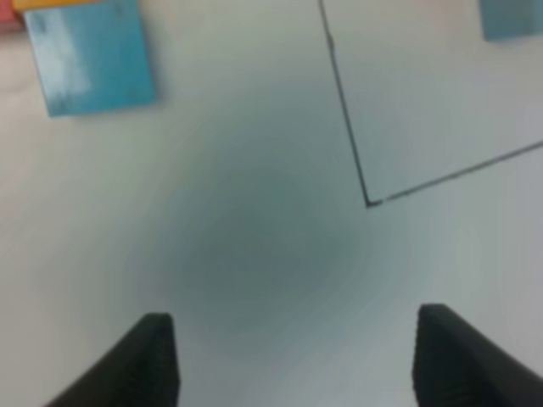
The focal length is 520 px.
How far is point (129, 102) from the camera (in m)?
0.21
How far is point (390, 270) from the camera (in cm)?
31.0
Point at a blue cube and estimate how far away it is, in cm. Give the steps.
Pixel: (89, 55)
Edge pixels: (34, 60), (145, 41)
Size in the image = sqrt((145 - 34)**2 + (60 - 41)**2) = 113 px
Real size ~ 4.1 cm
Distance = focal length * real size / size in the image = 520 * 4.1 / 113 = 18.9 cm
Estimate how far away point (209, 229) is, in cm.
26.9
